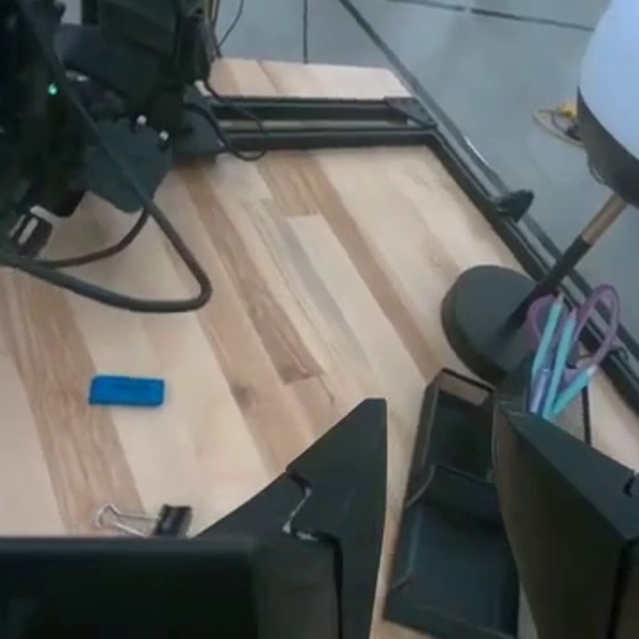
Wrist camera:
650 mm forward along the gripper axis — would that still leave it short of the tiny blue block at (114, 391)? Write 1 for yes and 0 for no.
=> 0
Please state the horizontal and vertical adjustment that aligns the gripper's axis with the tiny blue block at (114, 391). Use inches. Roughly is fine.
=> It's 8 in left and 5 in down in the gripper's frame.
